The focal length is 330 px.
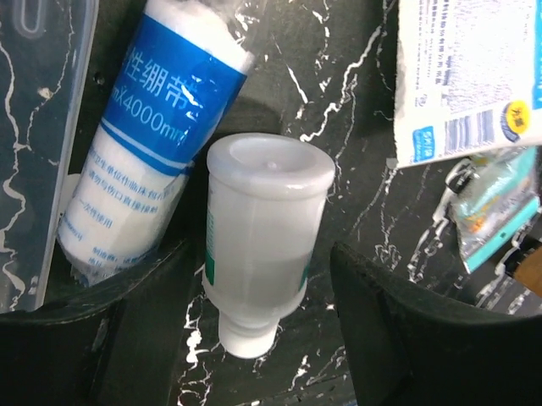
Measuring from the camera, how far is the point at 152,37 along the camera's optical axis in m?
0.08

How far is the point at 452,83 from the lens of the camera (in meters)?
0.14

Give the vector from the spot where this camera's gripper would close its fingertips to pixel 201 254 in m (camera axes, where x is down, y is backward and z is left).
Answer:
(0.005, -0.012, 0.029)

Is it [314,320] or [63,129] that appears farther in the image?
[314,320]

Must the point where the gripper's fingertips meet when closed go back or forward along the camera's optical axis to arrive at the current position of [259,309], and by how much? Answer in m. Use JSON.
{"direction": "back", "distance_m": 0.020}

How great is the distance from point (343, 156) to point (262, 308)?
8.4cm

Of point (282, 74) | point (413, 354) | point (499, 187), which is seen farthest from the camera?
point (499, 187)

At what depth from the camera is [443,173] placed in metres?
0.21

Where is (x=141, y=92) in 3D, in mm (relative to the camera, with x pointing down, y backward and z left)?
(-29, -86, 32)

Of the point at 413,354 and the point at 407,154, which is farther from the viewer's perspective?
the point at 407,154

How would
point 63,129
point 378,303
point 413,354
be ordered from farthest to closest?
point 63,129
point 378,303
point 413,354

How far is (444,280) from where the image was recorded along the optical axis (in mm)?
287

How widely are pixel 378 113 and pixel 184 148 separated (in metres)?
0.11

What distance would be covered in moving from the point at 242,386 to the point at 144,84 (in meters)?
0.23

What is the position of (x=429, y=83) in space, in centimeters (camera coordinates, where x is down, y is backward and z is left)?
(-5.1, -13.7, -6.9)

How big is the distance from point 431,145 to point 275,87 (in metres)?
0.07

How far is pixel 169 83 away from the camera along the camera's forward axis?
0.08 m

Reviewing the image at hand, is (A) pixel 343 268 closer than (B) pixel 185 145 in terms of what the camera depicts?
No

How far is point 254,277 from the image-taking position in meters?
0.12

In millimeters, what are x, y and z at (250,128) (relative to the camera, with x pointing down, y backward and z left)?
(-31, -136, 6)

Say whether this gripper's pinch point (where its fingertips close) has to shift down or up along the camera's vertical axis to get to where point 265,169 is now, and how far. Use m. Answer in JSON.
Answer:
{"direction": "up", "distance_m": 0.030}

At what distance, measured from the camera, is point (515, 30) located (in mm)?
136

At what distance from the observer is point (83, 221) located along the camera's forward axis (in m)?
0.10

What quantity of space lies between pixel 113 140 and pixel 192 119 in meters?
0.02

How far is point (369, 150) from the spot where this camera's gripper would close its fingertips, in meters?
0.08

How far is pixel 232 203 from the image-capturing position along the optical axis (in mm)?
110
